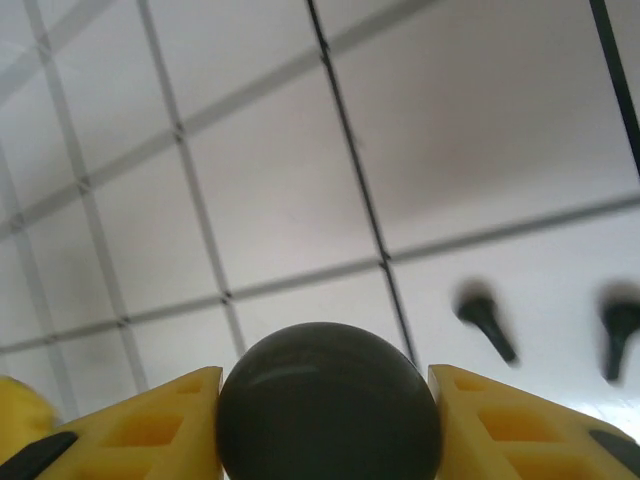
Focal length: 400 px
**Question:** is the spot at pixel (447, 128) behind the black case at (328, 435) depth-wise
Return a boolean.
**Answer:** true

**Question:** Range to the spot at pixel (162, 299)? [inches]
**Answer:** 10.1

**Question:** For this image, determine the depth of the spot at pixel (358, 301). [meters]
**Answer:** 0.191

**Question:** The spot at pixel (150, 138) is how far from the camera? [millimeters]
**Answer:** 241

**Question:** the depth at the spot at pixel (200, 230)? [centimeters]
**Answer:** 23.2

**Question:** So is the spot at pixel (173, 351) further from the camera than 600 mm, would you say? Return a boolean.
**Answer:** false

